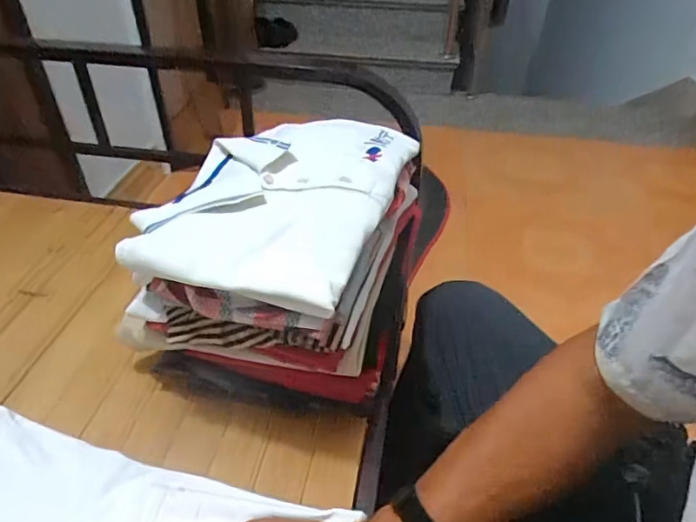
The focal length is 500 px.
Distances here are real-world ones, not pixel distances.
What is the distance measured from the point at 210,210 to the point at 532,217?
129.8 centimetres

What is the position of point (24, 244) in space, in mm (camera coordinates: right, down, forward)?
(-485, -24, 756)

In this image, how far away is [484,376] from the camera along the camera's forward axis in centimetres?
57.3

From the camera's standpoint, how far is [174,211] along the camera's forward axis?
0.496 m

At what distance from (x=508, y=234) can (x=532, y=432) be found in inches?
48.44

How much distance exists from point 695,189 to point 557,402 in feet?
5.812

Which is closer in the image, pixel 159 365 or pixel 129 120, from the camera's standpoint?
pixel 159 365

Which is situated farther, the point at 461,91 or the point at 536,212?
the point at 461,91

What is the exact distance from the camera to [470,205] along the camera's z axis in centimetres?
153.1

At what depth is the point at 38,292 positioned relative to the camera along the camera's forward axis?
0.742m

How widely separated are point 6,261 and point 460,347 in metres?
0.660

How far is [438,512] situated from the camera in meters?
0.378

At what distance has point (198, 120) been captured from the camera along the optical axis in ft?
5.486

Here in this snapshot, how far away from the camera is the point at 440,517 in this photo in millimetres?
377

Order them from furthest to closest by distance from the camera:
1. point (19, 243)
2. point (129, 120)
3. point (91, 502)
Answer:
point (129, 120) → point (19, 243) → point (91, 502)

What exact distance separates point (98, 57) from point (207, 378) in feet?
1.644

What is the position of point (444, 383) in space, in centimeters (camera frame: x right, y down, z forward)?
(11.1, 14.1, 58.0)

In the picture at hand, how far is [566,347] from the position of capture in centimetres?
38.5

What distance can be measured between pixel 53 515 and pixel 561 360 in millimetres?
455

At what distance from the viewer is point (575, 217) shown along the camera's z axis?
1613mm

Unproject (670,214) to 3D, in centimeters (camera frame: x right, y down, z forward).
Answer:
(105.4, -15.2, 164.6)

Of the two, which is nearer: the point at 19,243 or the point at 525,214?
the point at 19,243

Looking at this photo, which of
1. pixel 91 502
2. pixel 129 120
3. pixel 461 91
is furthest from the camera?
pixel 461 91
